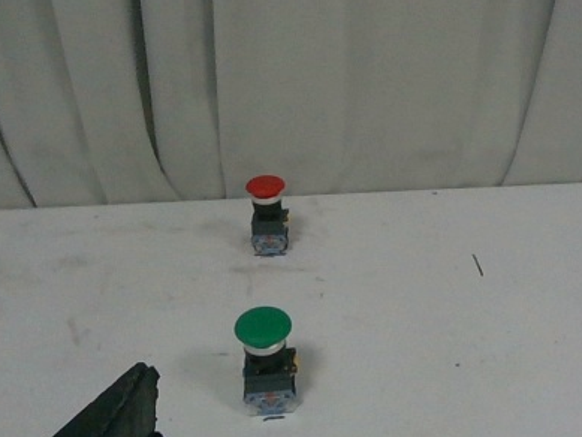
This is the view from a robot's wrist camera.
A string stretched from point (x=199, y=42) to point (x=38, y=358) would measure 331mm.
From the viewpoint of this photo, point (x=199, y=42) is 605mm away.
Seen from the camera, point (x=211, y=262) lies at a depth of 608mm.
The distance from the camera to point (x=237, y=77) comes out to 619mm.
The estimated depth of point (x=289, y=294) from the camera is 552mm.
Measured from the camera, point (x=17, y=413) is 449mm away.
The distance from the camera to point (x=38, y=358) is 502mm.
